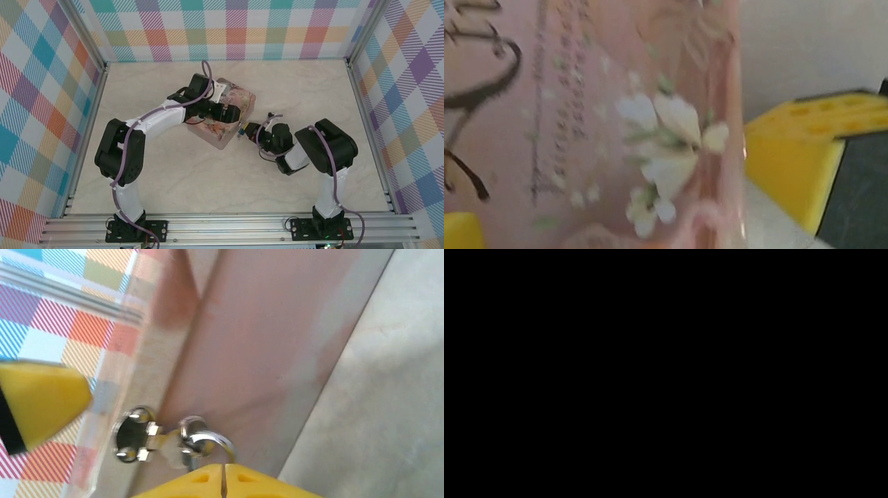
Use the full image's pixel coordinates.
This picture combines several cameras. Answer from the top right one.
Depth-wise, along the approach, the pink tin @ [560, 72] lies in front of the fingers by 34 mm.
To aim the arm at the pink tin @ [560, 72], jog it 34 mm left and 19 mm up.
